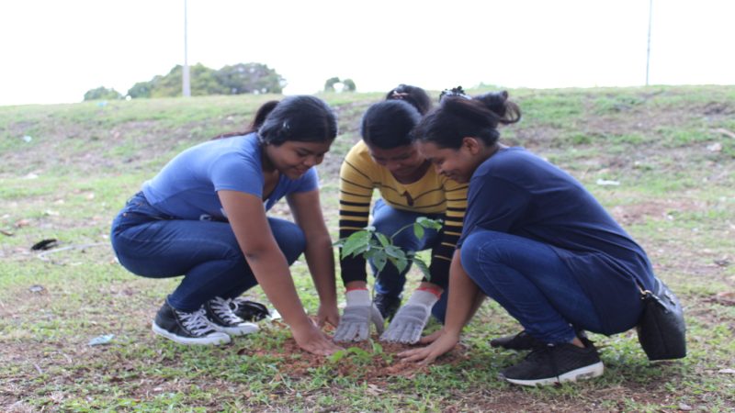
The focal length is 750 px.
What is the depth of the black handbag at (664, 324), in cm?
250.2
